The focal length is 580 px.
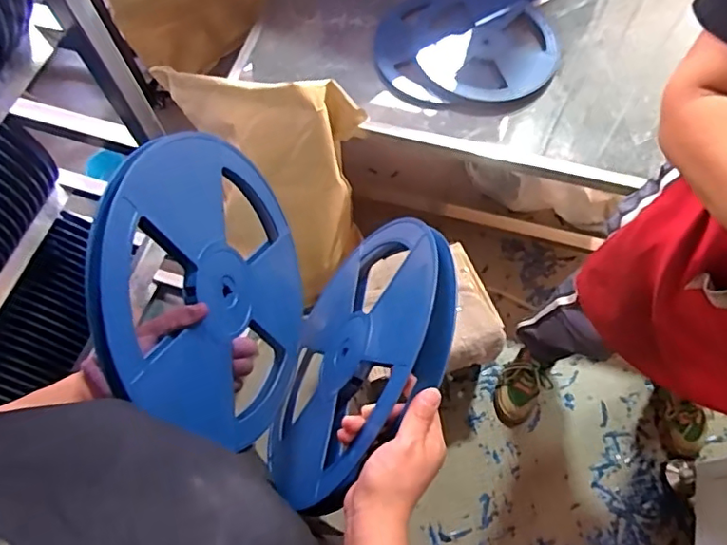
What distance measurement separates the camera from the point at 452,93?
1.227 metres

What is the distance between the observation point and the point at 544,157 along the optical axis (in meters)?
1.182

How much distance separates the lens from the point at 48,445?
334 mm

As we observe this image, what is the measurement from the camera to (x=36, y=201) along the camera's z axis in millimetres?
932

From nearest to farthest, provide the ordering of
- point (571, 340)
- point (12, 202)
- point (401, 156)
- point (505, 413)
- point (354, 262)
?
1. point (354, 262)
2. point (12, 202)
3. point (571, 340)
4. point (505, 413)
5. point (401, 156)

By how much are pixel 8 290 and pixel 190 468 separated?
76.2cm

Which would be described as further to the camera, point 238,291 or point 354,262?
point 354,262

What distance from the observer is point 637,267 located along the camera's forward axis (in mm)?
753

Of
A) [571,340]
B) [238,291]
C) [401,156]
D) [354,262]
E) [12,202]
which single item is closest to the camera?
[238,291]

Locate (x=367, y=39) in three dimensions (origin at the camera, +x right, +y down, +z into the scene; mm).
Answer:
(8, -518, 1293)

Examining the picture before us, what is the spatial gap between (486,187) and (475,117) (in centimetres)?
35.9

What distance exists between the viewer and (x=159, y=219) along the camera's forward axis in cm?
52.2

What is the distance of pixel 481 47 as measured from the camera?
4.099 feet

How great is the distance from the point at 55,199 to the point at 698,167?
961mm

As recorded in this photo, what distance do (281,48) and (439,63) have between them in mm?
373

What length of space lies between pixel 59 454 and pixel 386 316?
0.329 metres

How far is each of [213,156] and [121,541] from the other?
402 mm

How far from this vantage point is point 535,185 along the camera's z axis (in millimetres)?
1484

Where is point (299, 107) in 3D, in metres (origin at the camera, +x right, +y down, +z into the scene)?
(-0.122, -0.315, 1.113)

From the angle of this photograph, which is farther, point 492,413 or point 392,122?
point 492,413

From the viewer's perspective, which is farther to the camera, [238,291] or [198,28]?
[198,28]

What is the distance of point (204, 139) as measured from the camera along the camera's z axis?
0.597 meters

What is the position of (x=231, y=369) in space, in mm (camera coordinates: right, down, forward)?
(-134, 99, 590)
